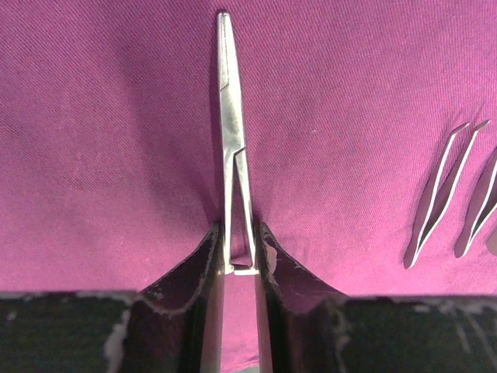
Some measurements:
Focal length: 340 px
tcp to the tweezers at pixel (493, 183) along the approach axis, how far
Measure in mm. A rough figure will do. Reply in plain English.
17 mm from the fingertips.
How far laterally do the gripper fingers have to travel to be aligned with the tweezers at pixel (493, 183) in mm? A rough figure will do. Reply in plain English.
Best guess: 116 mm right.
